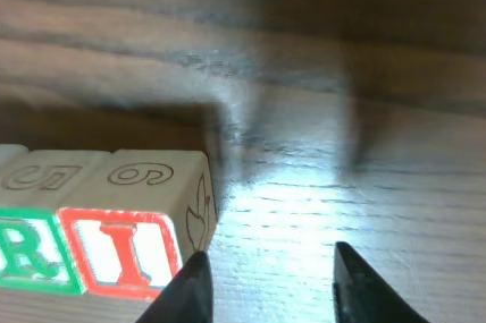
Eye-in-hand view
Prompt: Relative to where the hand is now, is the cube @ (136, 214) left or right? Tell me briefly.
Response: Left.

Prompt: Give the depth of the cube @ (136, 214) relative to the camera. Give it in cm. Tell me briefly.
Response: About 8.7 centimetres.

